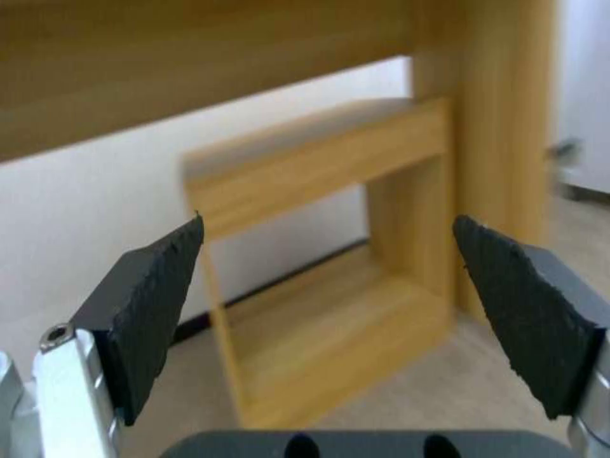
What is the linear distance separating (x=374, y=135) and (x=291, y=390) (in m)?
0.459

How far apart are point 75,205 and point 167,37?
0.522m

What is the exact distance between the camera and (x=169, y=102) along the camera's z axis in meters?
0.632

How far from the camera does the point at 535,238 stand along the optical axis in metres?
0.652

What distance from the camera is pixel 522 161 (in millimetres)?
626

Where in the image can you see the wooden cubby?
(330, 254)

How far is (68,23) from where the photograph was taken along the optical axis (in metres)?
0.536

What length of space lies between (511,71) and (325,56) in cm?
39.9

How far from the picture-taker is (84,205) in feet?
2.888

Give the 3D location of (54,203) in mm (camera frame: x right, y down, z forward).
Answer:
(-695, -50, 851)

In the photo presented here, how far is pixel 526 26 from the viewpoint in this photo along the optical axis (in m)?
0.560

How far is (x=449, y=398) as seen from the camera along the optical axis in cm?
69.4

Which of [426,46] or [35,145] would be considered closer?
[35,145]

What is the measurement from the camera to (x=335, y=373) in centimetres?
73.0

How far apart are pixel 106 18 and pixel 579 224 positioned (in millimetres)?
1505

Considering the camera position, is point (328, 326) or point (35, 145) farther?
point (328, 326)

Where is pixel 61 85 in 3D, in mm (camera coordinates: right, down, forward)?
(-438, -190, 551)

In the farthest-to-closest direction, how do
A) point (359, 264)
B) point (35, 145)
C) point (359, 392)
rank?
point (359, 264)
point (359, 392)
point (35, 145)
